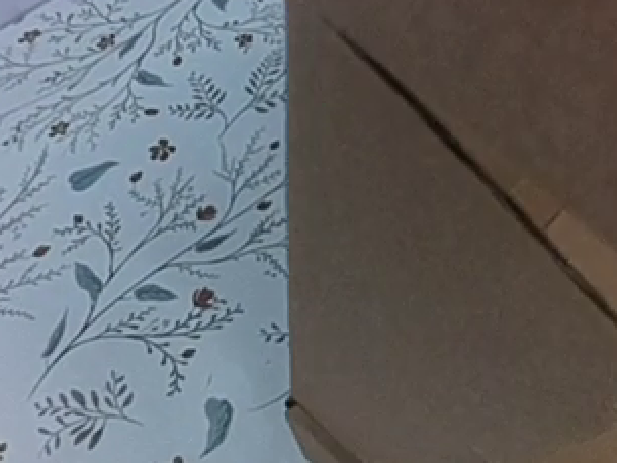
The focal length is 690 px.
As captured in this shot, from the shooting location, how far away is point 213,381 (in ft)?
1.015

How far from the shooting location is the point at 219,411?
0.300 m

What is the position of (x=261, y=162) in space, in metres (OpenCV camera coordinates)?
(-0.026, -0.039, 0.388)

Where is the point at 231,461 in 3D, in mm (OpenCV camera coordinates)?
(-34, 99, 285)

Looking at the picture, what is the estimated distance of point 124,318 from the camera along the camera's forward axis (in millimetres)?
335

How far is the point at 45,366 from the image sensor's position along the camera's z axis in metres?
0.323

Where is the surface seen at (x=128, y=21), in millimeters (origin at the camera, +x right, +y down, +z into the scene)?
(-138, -156, 493)

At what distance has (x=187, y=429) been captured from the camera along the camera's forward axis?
0.296 m

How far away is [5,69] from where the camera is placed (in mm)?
477

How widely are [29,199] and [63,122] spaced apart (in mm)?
64

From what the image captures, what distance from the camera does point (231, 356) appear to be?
315 millimetres

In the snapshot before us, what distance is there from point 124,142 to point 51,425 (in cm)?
18.1

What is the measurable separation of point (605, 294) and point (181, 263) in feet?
0.690

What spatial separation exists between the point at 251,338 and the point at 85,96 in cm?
22.5

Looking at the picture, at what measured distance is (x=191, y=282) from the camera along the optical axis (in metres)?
0.344

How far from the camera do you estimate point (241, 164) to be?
388mm
